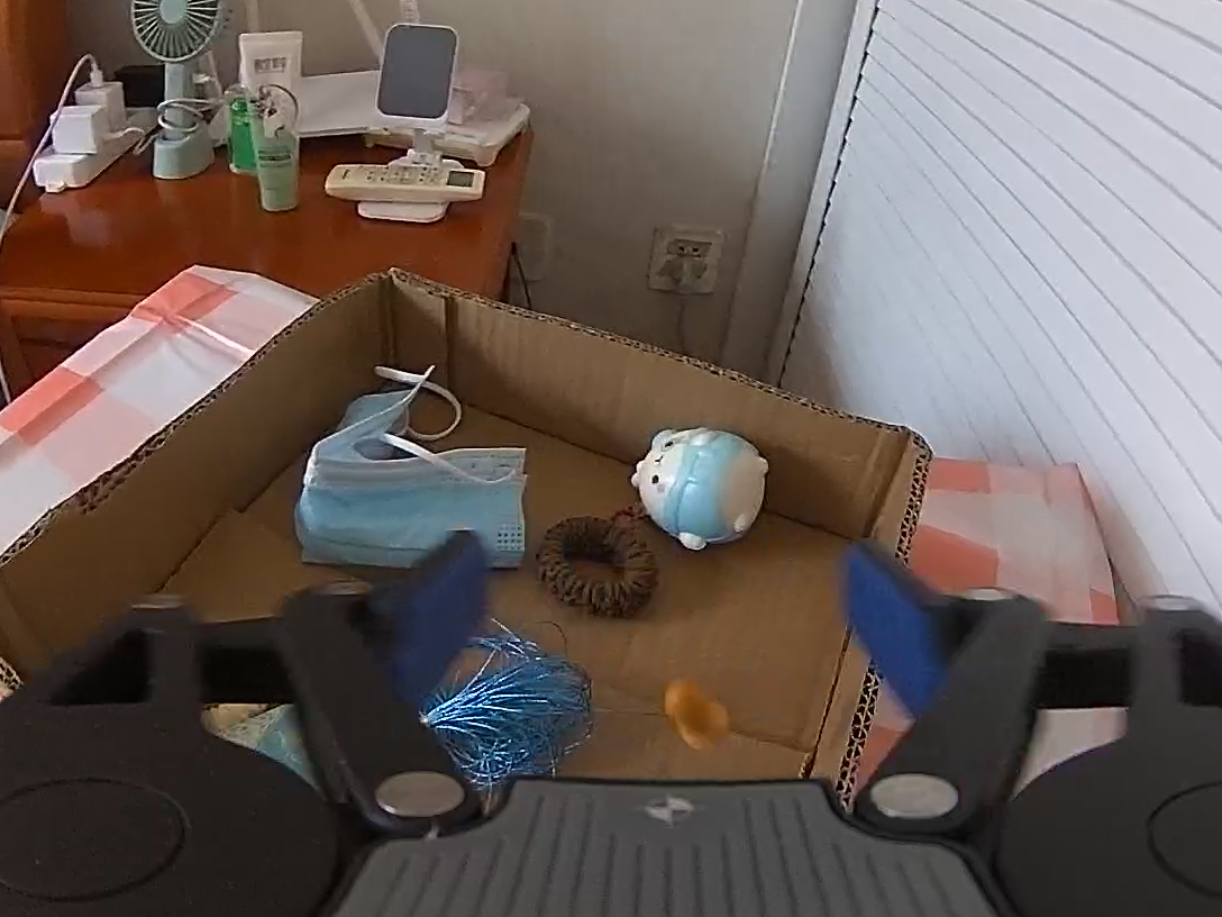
To blur out the part of the cardboard box at column 194, row 518 for privacy, which half of the image can stay sharp, right or left?
(A) right (B) left

(A)

If the cardboard box at column 194, row 518 must leave the photo by the nearest side, which way does it travel, right or left?
(A) right (B) left

(B)

